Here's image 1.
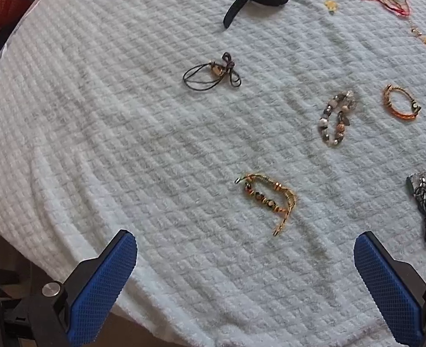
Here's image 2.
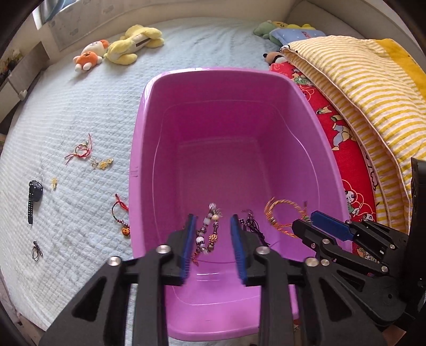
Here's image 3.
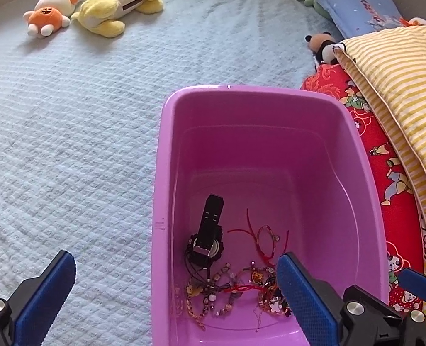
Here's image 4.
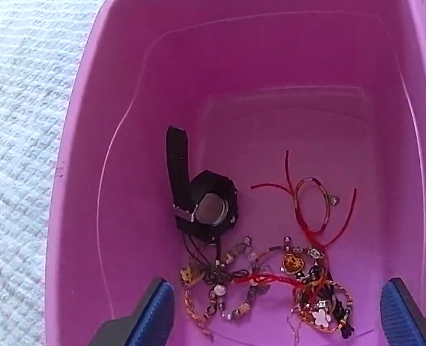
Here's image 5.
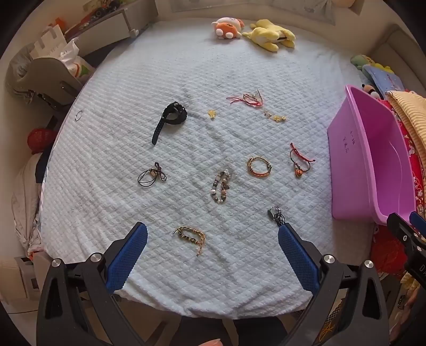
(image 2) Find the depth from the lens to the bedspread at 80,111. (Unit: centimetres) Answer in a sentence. Its depth is about 37.3 cm.
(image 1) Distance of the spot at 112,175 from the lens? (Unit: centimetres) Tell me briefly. 34.5 cm or so.
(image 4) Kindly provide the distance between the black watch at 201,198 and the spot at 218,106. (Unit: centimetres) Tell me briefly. 12.7 cm or so.
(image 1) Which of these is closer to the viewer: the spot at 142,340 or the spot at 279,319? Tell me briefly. The spot at 279,319.
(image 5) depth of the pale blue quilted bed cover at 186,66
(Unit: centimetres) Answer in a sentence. Its depth is about 51.7 cm.
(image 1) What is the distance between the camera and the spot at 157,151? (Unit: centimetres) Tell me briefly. Roughly 34.2 cm.
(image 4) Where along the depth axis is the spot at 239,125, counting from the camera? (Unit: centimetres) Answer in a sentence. That's 42.4 cm.
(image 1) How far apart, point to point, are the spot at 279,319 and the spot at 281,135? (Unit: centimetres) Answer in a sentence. They're about 22.3 cm apart.
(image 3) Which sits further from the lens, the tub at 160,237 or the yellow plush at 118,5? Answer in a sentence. The yellow plush is further away.
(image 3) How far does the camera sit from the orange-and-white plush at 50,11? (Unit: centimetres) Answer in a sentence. The camera is 52.1 cm from the orange-and-white plush at 50,11.
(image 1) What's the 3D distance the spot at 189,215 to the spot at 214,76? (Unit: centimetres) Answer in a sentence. The distance is about 18.8 cm.
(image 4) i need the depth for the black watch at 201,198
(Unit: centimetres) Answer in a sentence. It's 36.2 cm away.
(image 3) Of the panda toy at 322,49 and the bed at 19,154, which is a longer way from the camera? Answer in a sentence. The panda toy is farther.
